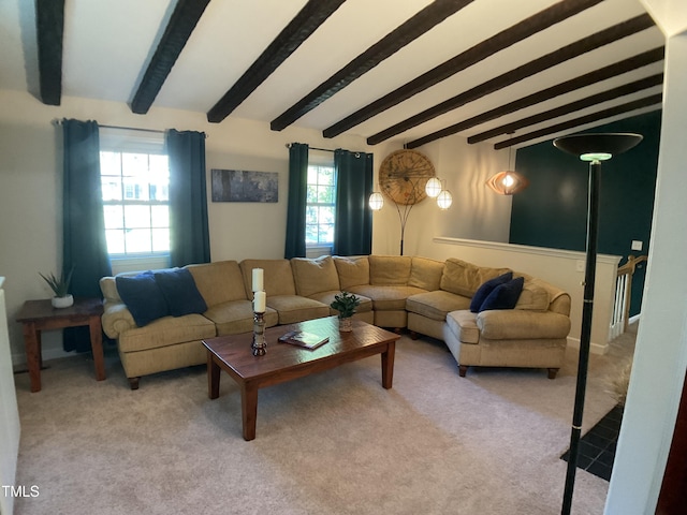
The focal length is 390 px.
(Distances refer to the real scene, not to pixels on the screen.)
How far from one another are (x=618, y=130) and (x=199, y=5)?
5.82m

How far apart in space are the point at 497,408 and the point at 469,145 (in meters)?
4.35

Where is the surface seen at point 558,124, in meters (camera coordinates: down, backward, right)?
(-1.89, -5.54, 3.06)

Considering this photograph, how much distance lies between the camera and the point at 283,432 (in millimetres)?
2488

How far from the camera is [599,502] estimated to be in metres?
1.95

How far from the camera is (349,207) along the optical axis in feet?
16.6

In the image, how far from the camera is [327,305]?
4.07 m

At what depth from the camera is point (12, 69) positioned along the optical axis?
290 centimetres

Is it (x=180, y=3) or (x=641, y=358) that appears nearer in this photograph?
(x=641, y=358)

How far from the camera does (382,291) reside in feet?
14.8

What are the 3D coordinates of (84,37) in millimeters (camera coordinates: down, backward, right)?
(-1504, -2656, -1768)

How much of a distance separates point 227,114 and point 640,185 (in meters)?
5.39

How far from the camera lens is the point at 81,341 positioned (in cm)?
355

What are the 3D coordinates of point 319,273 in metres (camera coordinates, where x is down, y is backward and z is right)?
(0.18, -4.53, -0.28)

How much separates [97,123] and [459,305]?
3.81m

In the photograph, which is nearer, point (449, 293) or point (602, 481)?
point (602, 481)

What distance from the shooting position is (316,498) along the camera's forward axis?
1.94 m

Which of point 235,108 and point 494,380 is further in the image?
point 235,108

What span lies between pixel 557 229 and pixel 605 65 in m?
3.04

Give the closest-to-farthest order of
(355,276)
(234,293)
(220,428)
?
(220,428)
(234,293)
(355,276)

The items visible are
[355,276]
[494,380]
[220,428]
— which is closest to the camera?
[220,428]

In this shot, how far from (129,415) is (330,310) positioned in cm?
198

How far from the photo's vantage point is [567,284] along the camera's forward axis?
4176 millimetres
